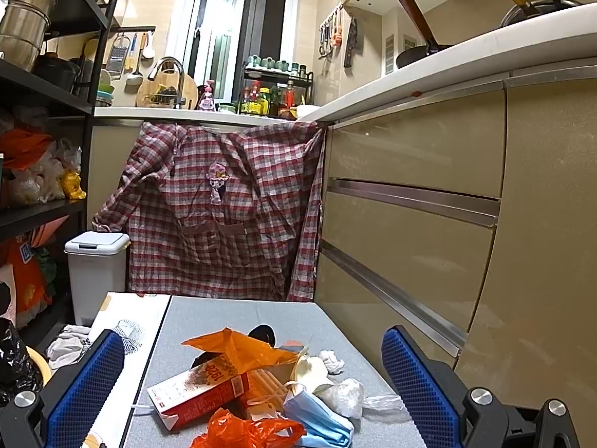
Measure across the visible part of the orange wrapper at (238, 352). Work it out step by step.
Actual size ~ 4.4 cm
Edges: (232, 371), (245, 334)
Size in the image = sqrt((245 - 232)**2 + (371 - 334)**2) = 39 px
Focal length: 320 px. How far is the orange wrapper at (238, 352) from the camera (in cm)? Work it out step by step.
Distance from the camera = focal length * actual size / size in the image = 320 * 4.4 / 39 = 36.1 cm
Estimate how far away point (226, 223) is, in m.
1.11
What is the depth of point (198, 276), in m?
1.23
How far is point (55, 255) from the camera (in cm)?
107.5
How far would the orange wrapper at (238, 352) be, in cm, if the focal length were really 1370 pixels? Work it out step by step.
Distance from the camera = focal length * actual size / size in the image = 1370 * 4.4 / 39 = 154.6 cm
